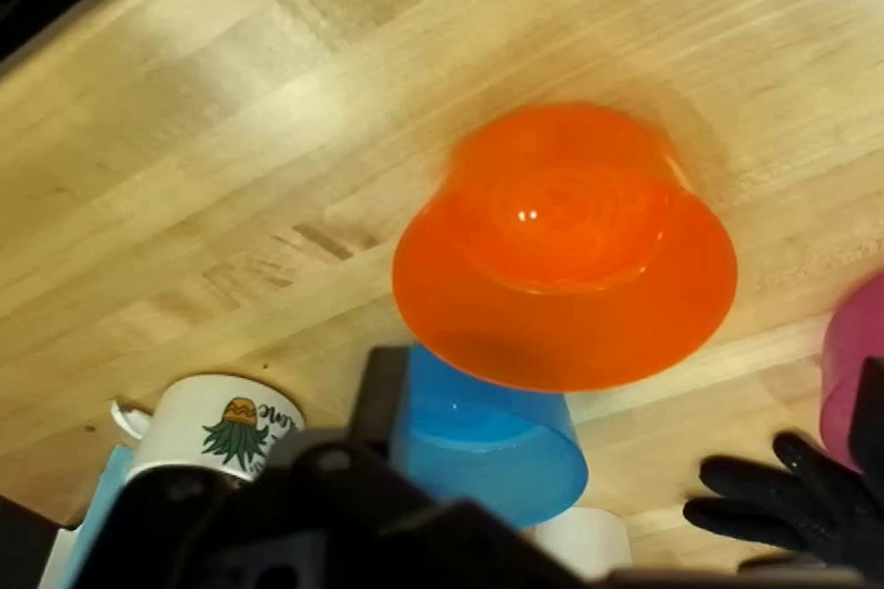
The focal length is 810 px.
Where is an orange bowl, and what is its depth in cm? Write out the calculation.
Pixel: (566, 262)
Endpoints: (474, 133), (631, 380)
Apparent size = sqrt((631 - 474)^2 + (380 - 133)^2) = 293 px
Physical size ≈ 11.4 cm
Distance = focal length * physical size / apparent size = 810 * 11.4 / 293 = 31.5 cm
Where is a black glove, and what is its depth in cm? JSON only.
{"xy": [809, 510], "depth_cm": 44.6}
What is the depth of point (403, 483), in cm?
10.9
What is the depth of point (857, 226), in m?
0.316
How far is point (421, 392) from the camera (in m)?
0.349
